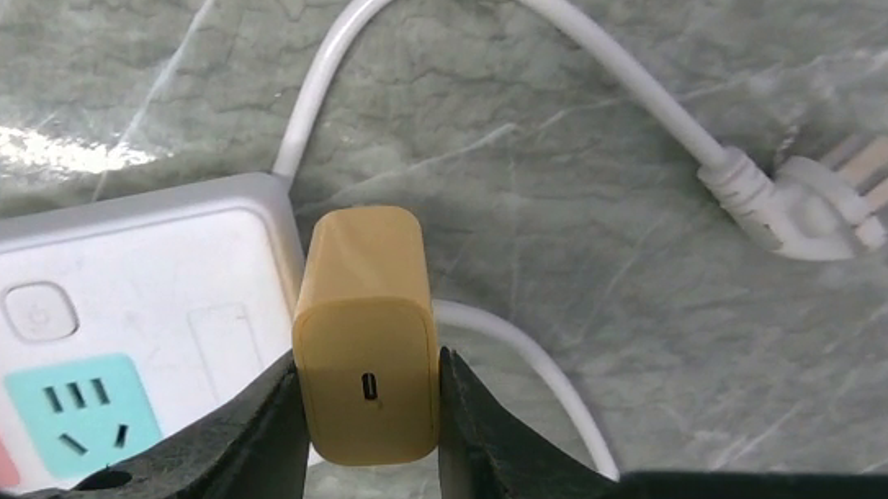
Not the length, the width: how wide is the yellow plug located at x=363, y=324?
2.7cm
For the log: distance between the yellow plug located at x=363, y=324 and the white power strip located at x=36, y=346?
9.2cm
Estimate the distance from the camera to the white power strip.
15.9cm
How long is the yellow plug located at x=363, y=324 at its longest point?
5.7cm
